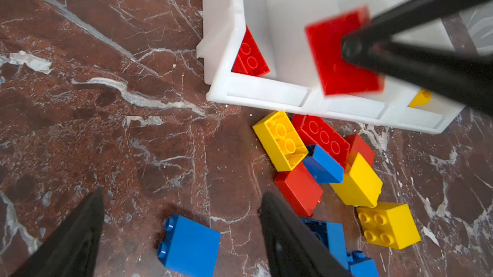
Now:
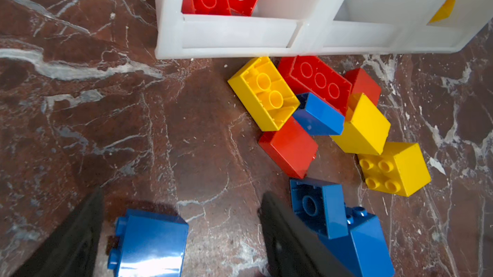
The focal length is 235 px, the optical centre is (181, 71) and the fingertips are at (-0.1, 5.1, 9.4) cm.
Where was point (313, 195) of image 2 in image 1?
[319, 231]
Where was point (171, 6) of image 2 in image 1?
[225, 64]
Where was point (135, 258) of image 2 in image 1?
[181, 252]
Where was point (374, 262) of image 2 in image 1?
out of view
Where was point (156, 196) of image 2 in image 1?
[194, 208]
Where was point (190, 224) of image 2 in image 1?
[220, 237]
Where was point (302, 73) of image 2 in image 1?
[310, 129]
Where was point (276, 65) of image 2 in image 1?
[291, 119]
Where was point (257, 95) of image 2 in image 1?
[276, 140]
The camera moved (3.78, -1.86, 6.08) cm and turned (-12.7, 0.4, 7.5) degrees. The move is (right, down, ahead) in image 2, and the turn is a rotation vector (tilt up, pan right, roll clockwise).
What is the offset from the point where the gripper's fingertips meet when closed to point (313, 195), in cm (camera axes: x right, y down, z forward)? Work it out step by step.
Match in image 1: (319, 231)
Lens distortion: small, but non-square pixels can throw off triangulation
Depth ≈ 17.7 cm
Right of the camera ≈ 10.0 cm
Down from the camera ≈ 8.8 cm
Offset = (right, down, depth) - fingertips = (10.0, 8.8, 17.7) - (-0.1, 5.1, 9.4) = (10.1, 3.7, 8.3) cm
Between the fingers? no
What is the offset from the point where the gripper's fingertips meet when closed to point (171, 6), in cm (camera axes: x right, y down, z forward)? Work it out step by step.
Match in image 1: (225, 64)
Lens distortion: small
Corrected for the turn = (225, 64) rotated by (12.7, -0.4, -7.5) degrees = (220, 5)
Disparity in x = 220 - 171 = 49 px
Pixels from centre = 220 - 181 = 39 px
Depth = (focal length · move right - pixels from centre · move ahead) / disparity = (235 · 3.78 - 39 · 6.08) / 49 = (888.3 - 237.12) / 49 = 651.18 / 49 = 13.3 cm
Right of the camera ≈ -0.6 cm
Down from the camera ≈ -3.5 cm
Offset = (right, down, depth) - fingertips = (-0.6, -3.5, 13.3) - (-0.1, 5.1, 9.4) = (-0.5, -8.6, 3.9) cm
Between the fingers? no
